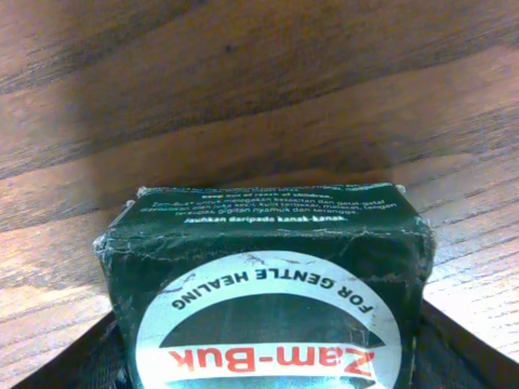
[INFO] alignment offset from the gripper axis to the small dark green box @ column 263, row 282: Right 0 cm; up 3 cm
